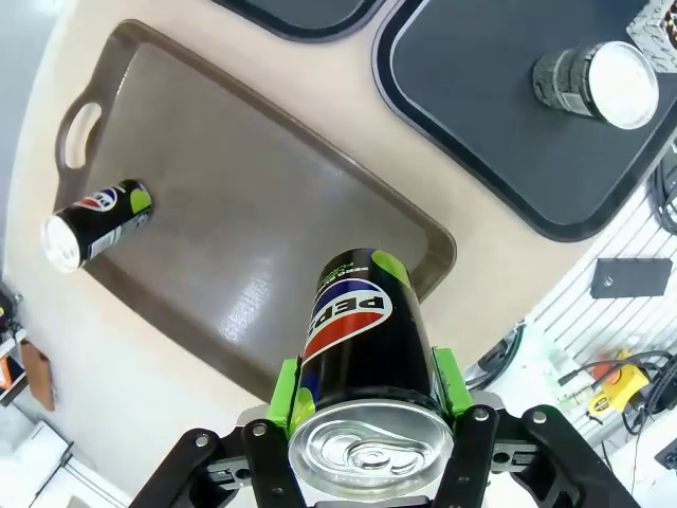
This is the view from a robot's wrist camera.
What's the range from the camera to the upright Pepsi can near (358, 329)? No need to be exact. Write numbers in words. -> twelve centimetres
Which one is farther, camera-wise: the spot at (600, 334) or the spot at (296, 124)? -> the spot at (600, 334)
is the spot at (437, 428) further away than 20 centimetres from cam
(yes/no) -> no
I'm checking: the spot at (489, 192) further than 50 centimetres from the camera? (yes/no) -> no
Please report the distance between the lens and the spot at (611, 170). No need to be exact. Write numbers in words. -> twenty-nine centimetres
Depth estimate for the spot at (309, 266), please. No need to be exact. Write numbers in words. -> thirty-seven centimetres
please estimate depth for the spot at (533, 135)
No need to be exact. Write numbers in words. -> twenty-nine centimetres
